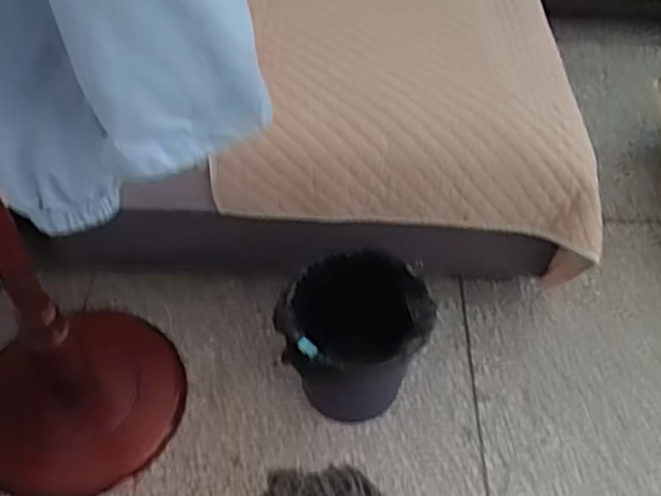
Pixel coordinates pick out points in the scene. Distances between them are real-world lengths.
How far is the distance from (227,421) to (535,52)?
0.938m

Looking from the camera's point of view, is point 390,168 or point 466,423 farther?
point 466,423

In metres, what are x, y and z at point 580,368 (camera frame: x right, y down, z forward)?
(0.524, 0.253, 1.366)

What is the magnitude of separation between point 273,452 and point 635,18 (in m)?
1.696

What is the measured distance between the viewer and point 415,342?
1.090 meters

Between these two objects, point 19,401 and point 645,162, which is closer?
point 19,401

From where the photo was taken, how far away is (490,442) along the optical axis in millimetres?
1264

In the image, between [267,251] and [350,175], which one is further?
[267,251]

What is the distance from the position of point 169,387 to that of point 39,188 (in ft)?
2.544

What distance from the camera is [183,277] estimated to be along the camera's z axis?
1.471 metres

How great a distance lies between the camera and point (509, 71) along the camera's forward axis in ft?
4.081

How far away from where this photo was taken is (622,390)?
133.8 centimetres

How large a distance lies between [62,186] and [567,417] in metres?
1.064

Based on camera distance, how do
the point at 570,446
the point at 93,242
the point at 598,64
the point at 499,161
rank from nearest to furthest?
the point at 499,161
the point at 570,446
the point at 93,242
the point at 598,64

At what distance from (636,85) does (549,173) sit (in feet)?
3.392

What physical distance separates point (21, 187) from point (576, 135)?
0.930 meters

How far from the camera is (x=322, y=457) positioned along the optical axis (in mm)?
1235

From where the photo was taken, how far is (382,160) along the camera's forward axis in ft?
3.778

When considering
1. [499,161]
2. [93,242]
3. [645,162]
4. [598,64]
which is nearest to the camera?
[499,161]

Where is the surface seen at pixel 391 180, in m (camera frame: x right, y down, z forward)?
(0.107, -0.119, 1.167)

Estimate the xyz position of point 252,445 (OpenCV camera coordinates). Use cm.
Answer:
(-14.5, 37.0, 125.3)

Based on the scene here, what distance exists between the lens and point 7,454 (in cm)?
121.4

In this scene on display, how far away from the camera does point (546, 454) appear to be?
1252 millimetres
